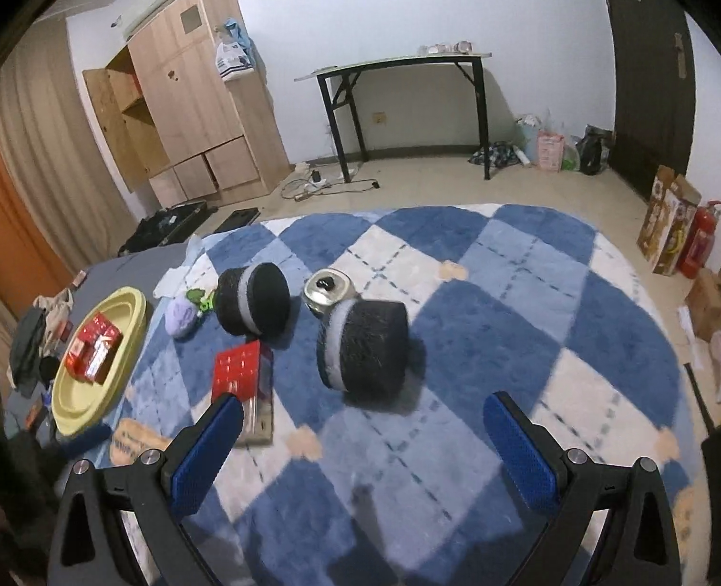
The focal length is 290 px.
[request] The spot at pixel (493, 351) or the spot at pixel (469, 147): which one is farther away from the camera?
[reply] spot at pixel (469, 147)
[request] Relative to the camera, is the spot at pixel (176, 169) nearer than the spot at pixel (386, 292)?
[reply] No.
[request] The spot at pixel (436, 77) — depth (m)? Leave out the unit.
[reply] 1.56
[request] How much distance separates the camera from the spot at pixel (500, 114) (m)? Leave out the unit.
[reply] 1.64
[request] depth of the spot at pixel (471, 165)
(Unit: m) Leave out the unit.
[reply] 1.75
